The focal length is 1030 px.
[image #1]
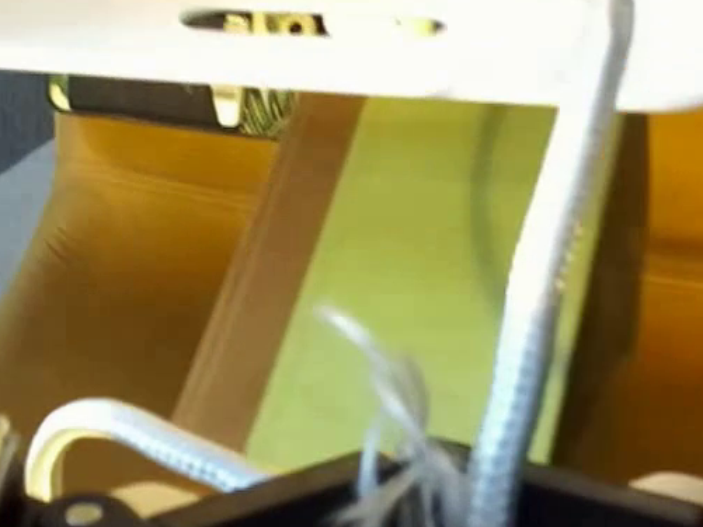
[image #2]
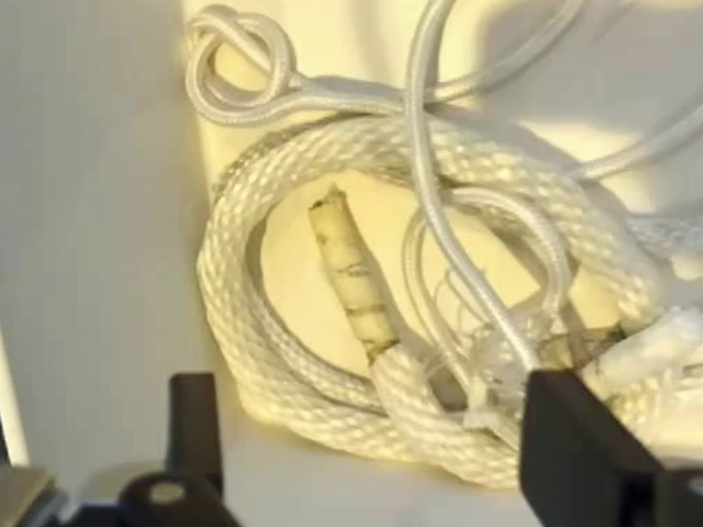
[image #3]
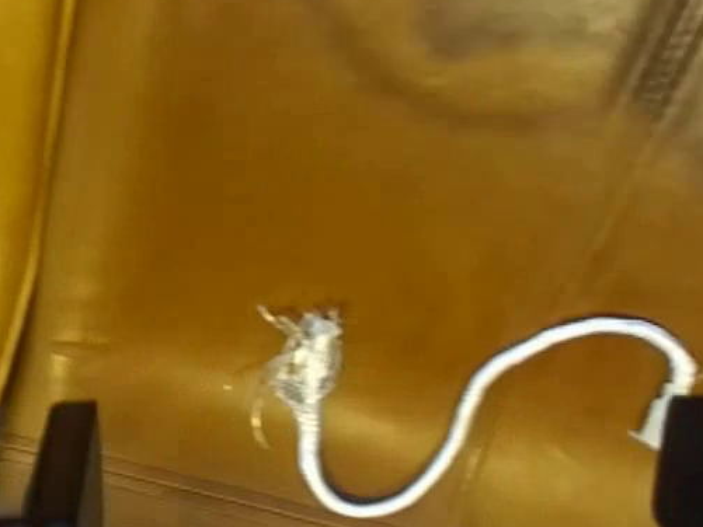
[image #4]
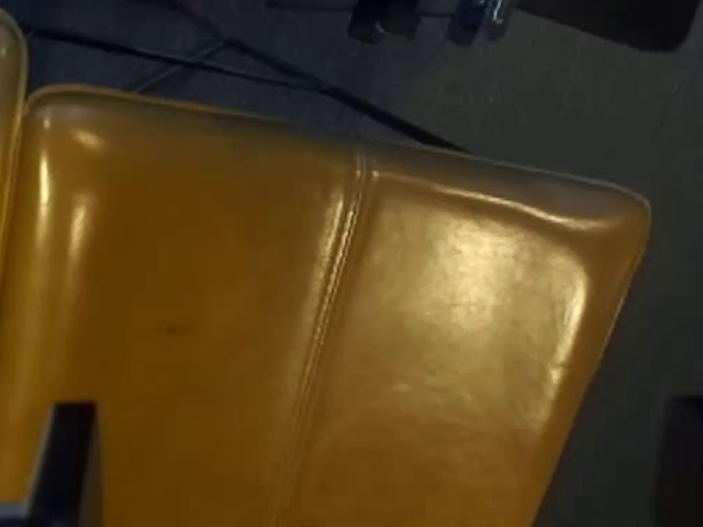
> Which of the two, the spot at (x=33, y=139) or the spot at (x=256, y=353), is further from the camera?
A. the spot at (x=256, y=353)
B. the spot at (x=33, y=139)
A. the spot at (x=256, y=353)
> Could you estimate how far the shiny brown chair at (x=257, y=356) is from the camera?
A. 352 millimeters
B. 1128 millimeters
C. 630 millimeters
C. 630 millimeters
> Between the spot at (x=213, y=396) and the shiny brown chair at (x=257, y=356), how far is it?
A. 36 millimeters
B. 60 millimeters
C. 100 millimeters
A. 36 millimeters
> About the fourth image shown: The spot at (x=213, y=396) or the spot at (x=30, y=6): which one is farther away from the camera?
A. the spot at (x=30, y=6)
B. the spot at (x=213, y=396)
A. the spot at (x=30, y=6)
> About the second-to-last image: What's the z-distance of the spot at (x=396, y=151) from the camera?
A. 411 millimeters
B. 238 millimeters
A. 411 millimeters
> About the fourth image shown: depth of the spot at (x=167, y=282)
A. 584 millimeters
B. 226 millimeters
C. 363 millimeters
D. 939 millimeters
A. 584 millimeters
